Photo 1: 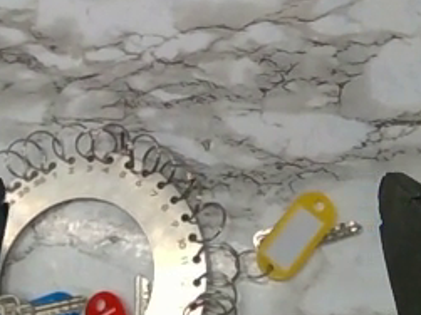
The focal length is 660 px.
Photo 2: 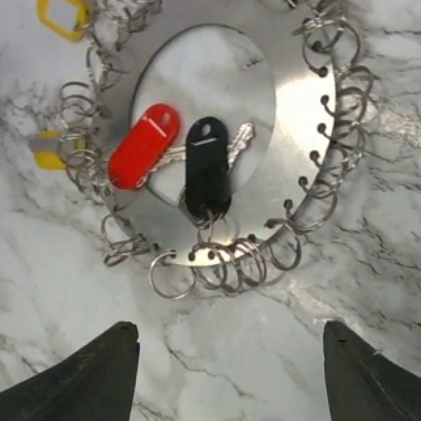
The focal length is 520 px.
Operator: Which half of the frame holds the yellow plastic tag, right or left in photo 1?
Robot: right
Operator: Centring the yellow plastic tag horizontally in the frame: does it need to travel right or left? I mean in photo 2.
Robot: right
